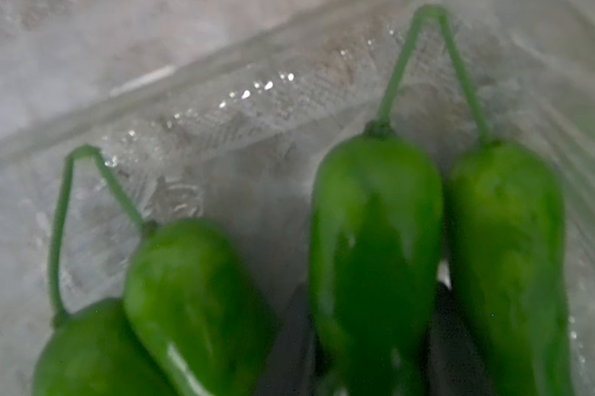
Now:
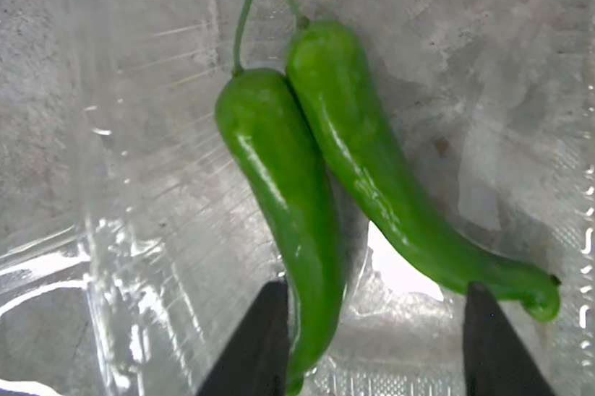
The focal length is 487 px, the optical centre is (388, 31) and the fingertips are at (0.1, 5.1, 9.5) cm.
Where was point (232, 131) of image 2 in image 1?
out of view
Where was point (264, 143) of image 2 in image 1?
out of view
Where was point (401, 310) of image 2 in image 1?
out of view
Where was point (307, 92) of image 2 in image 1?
[153, 344]
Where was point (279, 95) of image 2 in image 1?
[114, 355]
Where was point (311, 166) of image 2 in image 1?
out of view
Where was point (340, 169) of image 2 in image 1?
out of view
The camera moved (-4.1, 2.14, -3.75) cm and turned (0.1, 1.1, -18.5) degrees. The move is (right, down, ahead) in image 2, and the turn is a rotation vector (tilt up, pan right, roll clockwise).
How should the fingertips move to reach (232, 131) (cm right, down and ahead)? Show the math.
In image 1: out of view, so can't triangulate
Estimated depth: about 12.8 cm
Right of the camera = (x - centre x) * depth / focal length = (232 - 388) * 12.8 / 487 = -4.1 cm
Down from the camera = (y - centre y) * depth / focal length = (131 - 31) * 12.8 / 487 = 2.6 cm
Offset = (right, down, depth) - fingertips = (-4.1, 2.6, 12.8) - (0.1, 5.1, 9.5) = (-4.2, -2.5, 3.3) cm
Is that point where the fingertips would close? no
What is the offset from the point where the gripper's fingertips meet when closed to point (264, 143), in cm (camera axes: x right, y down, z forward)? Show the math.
In image 1: out of view, so can't triangulate
Estimated depth: about 12.8 cm
Right of the camera = (x - centre x) * depth / focal length = (264 - 388) * 12.8 / 487 = -3.3 cm
Down from the camera = (y - centre y) * depth / focal length = (143 - 31) * 12.8 / 487 = 2.9 cm
Offset = (right, down, depth) - fingertips = (-3.3, 2.9, 12.8) - (0.1, 5.1, 9.5) = (-3.4, -2.2, 3.3) cm
Is that point where the fingertips would close? no
